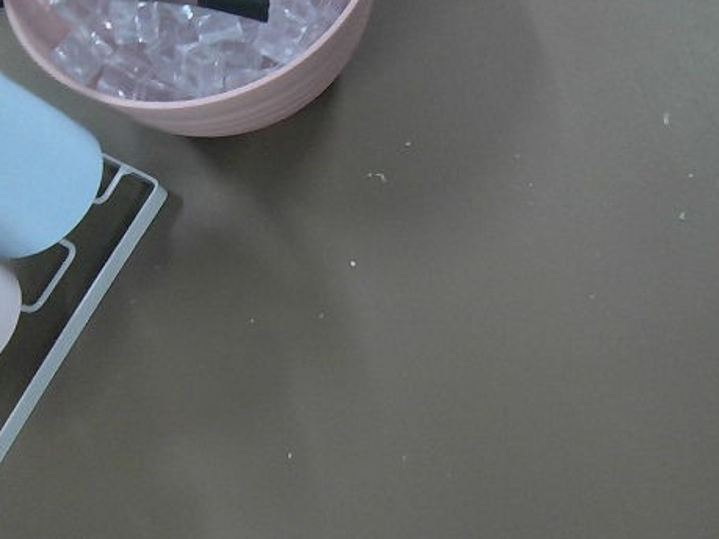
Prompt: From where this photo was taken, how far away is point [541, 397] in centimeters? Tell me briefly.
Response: It's roughly 37.1 cm from the lens.

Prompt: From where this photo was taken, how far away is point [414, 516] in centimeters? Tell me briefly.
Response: It's roughly 36.2 cm from the lens.

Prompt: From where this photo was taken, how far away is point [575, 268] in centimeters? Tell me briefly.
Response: It's roughly 38.9 cm from the lens.

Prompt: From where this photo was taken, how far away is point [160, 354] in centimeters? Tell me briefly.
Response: It's roughly 40.8 cm from the lens.

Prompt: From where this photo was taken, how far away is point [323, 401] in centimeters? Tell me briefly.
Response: It's roughly 38.7 cm from the lens.

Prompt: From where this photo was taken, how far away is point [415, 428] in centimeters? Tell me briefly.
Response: It's roughly 37.5 cm from the lens.

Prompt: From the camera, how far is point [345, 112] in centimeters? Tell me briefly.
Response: Somewhere near 44.0 cm.

